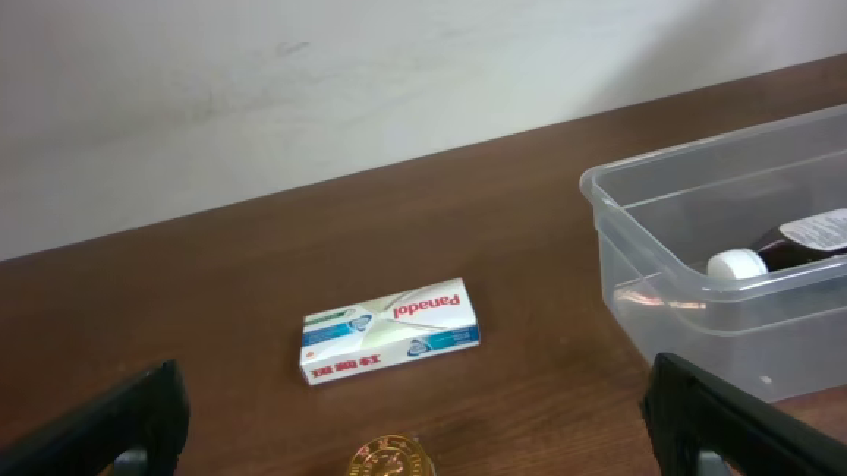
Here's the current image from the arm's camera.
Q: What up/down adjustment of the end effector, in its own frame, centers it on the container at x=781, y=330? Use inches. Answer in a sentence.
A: The up/down offset of the container at x=781, y=330 from the tool axis, in the gripper frame, is 2.9 inches down.
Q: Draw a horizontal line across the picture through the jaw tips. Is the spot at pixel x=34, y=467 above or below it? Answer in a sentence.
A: The spot at pixel x=34, y=467 appears below the jaw tips in the picture.
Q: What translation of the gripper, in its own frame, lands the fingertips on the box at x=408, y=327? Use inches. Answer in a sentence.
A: In the tool frame, the offset from the fingertips to the box at x=408, y=327 is 0.3 inches left, 5.6 inches down and 7.4 inches forward.
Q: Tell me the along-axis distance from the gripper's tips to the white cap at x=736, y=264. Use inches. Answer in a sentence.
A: Looking down the gripper's axis, the fingertips are behind the white cap at x=736, y=264 by 6.8 inches.
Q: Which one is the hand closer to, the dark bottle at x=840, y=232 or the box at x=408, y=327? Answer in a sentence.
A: Measured against the dark bottle at x=840, y=232 and the box at x=408, y=327, the gripper tips sit closer to the box.
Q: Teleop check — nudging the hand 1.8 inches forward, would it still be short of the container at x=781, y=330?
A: yes
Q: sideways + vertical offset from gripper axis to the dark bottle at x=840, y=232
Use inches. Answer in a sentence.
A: In the tool frame, pointing the fingers straight at the dark bottle at x=840, y=232 calls for a shift of 10.6 inches right and 2.8 inches down.
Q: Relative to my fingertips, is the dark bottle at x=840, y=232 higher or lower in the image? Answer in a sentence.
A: The dark bottle at x=840, y=232 is higher in the image.
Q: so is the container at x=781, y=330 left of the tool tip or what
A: no
